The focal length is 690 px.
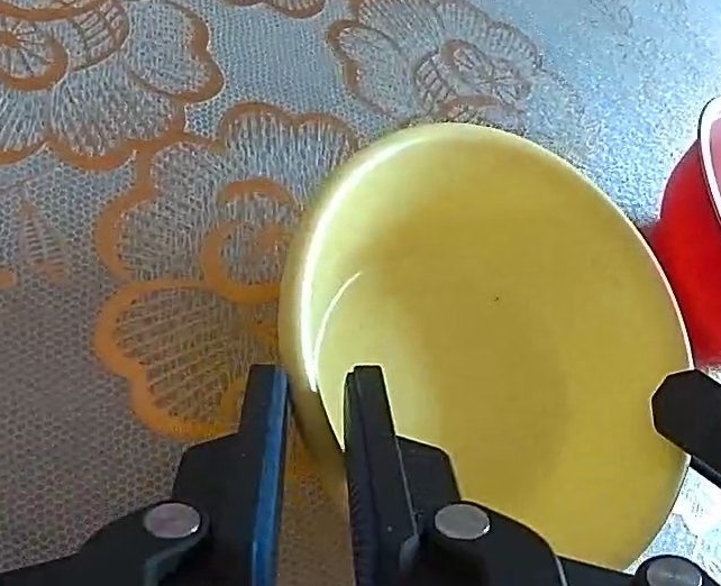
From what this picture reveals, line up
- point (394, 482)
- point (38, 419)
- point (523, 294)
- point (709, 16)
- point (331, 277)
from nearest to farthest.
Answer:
point (394, 482), point (38, 419), point (331, 277), point (523, 294), point (709, 16)

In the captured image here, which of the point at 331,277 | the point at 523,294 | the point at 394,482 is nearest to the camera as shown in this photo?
the point at 394,482

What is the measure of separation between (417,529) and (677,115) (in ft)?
0.982

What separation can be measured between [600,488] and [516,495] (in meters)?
0.023

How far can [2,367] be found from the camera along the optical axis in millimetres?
144

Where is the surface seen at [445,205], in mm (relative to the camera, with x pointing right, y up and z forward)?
(23, 23, 183)

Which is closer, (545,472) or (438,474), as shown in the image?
(438,474)

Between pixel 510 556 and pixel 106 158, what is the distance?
14.9 cm

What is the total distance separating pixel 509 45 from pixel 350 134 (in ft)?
0.334

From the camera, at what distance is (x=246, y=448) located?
0.096m

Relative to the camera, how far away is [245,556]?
7.7 centimetres

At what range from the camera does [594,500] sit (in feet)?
0.551

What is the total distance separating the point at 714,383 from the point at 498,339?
64 mm

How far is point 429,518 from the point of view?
0.272 feet

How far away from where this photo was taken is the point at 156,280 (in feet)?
0.555

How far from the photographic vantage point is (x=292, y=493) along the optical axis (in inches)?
6.39

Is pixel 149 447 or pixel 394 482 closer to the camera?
pixel 394 482

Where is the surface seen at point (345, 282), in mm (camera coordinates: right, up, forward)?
(-4, 3, 179)

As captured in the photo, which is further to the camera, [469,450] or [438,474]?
[469,450]

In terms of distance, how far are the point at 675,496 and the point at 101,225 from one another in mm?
162

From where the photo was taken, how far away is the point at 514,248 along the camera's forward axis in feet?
0.634

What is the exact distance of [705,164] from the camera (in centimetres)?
20.4

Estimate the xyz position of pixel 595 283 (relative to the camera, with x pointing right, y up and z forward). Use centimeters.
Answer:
(6.7, 0.2, 18.9)
